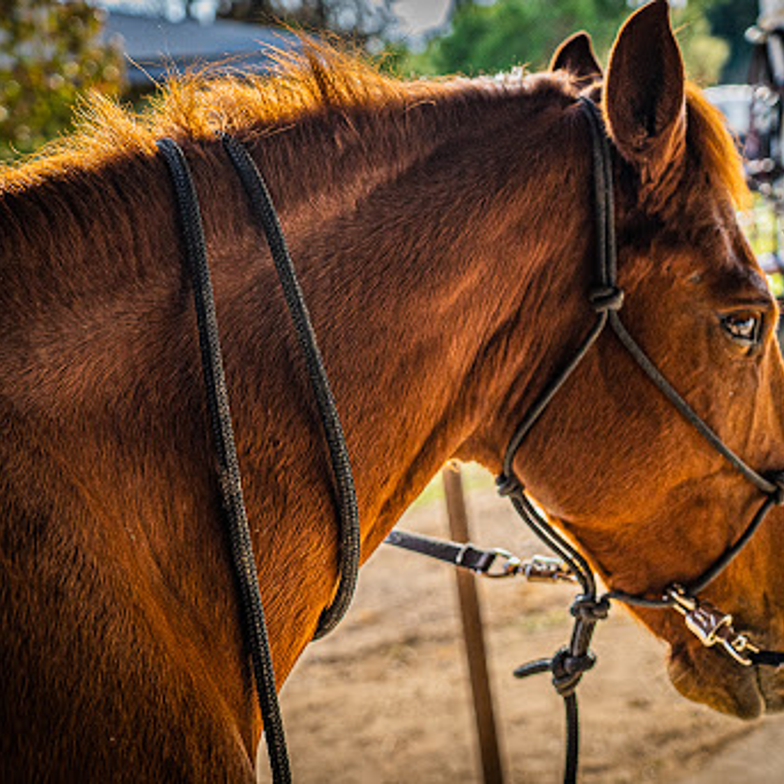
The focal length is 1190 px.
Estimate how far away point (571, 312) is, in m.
0.961
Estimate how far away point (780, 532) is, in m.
1.080
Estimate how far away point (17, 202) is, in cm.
79.2
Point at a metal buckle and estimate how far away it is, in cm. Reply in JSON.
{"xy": [528, 569], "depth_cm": 119.7}
